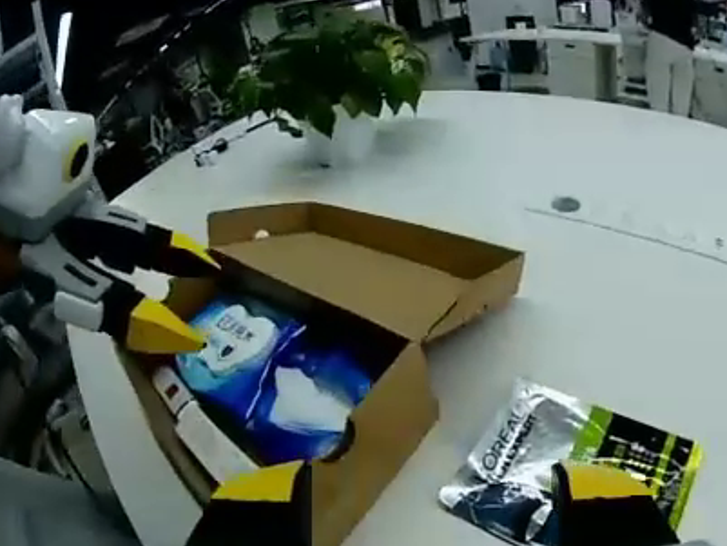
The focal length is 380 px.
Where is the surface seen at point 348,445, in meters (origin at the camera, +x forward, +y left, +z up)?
(0.194, 0.010, -0.093)

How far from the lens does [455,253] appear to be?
365mm

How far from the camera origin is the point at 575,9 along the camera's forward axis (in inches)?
143.32

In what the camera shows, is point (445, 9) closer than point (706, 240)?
No

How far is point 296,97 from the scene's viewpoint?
2.037ft

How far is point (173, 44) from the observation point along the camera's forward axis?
4854 millimetres

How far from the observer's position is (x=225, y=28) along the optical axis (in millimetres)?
5057

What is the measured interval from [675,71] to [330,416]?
2.771 meters

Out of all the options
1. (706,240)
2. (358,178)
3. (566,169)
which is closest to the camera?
(706,240)

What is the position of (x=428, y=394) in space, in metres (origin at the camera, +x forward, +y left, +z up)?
(0.247, -0.043, -0.082)

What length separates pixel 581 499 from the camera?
6.3cm

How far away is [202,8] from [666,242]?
6.889 m

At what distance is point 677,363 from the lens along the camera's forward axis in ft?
0.753

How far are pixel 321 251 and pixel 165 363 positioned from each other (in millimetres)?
216

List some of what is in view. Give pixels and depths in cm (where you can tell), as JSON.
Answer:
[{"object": "cable strip", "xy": [628, 222]}, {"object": "open cardboard shoe box", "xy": [392, 280], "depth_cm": 33.9}, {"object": "soft blue-and-white pack", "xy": [274, 370], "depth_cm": 29.0}, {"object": "potted green plant", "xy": [329, 71], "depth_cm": 59.4}]

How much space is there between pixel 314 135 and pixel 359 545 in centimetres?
68.2

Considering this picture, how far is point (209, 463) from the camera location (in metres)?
0.219

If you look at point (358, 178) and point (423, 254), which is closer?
point (423, 254)
